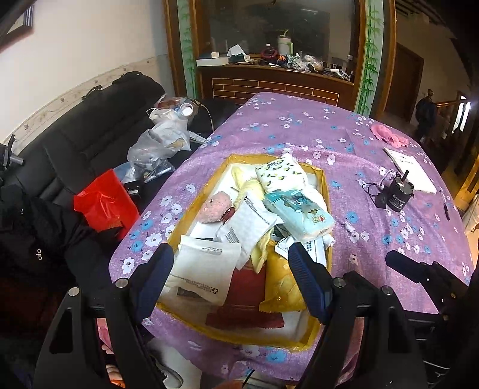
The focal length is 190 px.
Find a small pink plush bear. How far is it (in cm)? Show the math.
Position in the image: (213, 208)
Endpoints: (202, 222), (226, 194)
Apparent size = √((226 - 202)² + (222 - 194)²) = 37 px
Real size ≈ 5.3 cm
Depth = focal length × real size / apparent size = 190 × 5.3 / 37 = 27.2 cm
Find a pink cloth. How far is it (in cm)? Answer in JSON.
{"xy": [381, 131], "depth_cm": 50.6}
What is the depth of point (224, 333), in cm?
15.3
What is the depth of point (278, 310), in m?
0.156
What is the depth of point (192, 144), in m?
1.057
